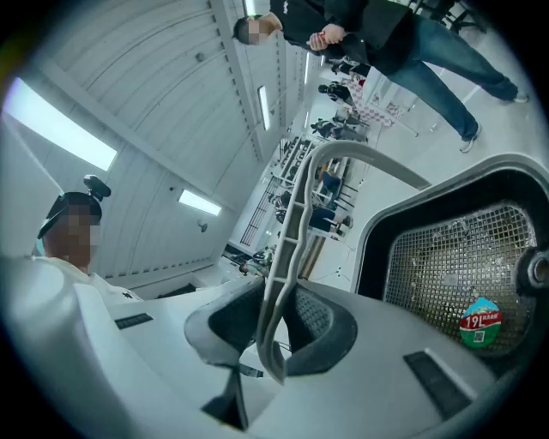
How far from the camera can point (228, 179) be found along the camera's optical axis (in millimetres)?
3018

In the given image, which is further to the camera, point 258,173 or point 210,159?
point 258,173

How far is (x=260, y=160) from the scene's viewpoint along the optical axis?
13.051 feet

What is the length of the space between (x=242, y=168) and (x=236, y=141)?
830mm

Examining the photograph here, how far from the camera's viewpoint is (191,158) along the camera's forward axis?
1844 millimetres

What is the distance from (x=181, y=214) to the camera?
2133 mm

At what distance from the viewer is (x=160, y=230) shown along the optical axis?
1.810m

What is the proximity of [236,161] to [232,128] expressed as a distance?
825 millimetres

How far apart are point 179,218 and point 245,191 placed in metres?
2.294

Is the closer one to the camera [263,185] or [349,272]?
[349,272]

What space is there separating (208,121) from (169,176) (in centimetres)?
112.8

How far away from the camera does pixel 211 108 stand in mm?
1650

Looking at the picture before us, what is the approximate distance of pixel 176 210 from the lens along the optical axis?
1980 mm

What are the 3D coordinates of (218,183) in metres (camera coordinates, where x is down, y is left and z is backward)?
(-0.805, 1.282, -2.764)

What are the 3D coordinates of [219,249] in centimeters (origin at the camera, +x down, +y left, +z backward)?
(98.4, 172.5, -379.6)

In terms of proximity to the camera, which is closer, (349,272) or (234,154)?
(349,272)

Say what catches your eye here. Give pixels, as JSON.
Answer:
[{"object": "round sticker", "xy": [480, 322]}, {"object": "handle", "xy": [295, 224]}]

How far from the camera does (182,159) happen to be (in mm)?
1690
